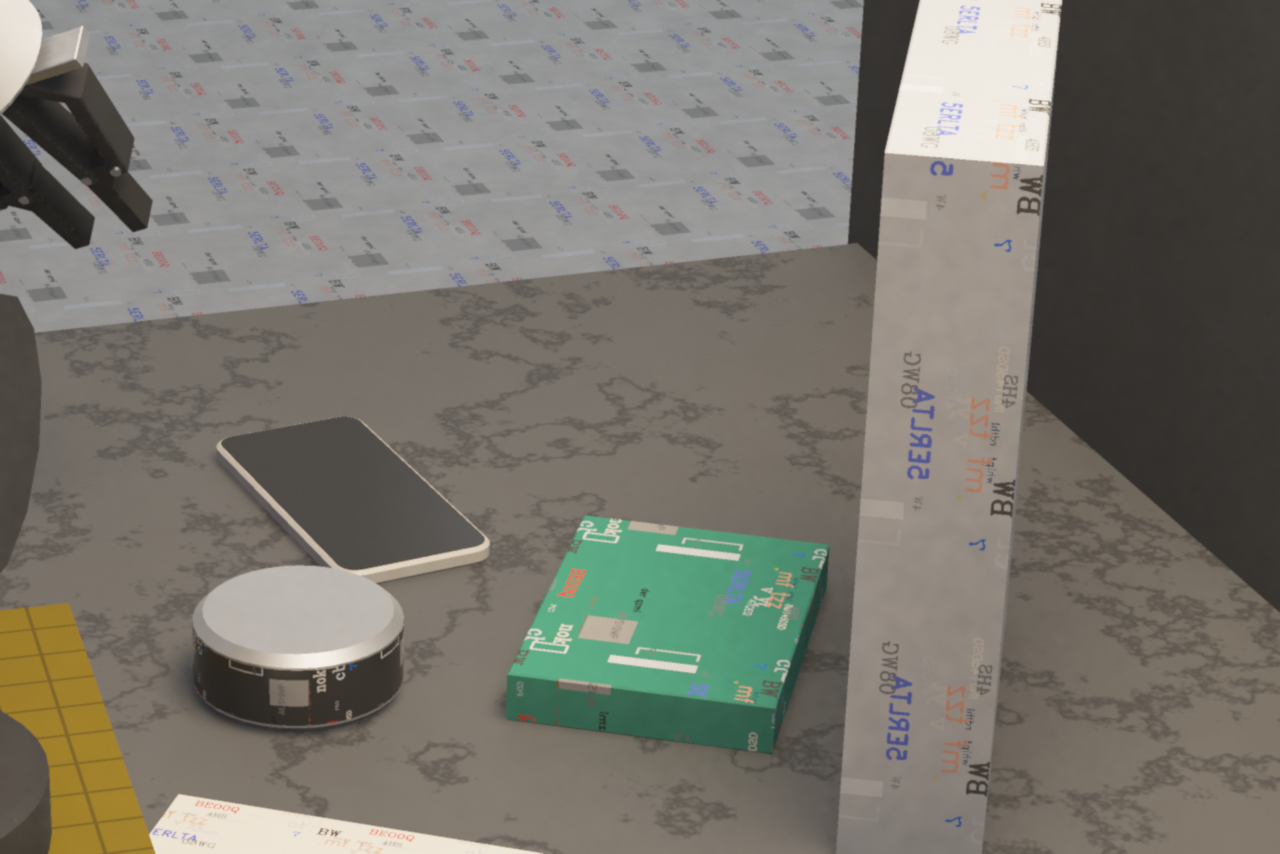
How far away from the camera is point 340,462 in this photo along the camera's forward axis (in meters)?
1.595

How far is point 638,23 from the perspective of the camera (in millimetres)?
4921

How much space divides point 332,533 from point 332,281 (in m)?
2.503

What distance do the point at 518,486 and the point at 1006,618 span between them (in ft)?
0.795

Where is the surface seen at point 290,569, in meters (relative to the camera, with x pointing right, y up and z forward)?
(-0.144, -0.059, 1.437)

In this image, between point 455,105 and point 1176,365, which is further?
point 455,105

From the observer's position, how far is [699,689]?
4.542 ft

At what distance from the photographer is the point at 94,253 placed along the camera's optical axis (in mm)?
4064

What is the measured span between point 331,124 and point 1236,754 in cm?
320.5

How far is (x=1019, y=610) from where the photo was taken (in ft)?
4.935

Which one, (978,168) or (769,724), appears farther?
(769,724)

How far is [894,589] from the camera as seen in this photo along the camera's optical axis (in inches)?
49.87

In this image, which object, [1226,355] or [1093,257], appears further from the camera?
[1093,257]

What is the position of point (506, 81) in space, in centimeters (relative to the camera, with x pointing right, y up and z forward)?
(-17.9, 46.3, 467.3)

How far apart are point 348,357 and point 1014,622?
400 mm

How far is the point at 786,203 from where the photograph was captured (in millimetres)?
4295

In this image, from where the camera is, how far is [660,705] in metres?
1.384
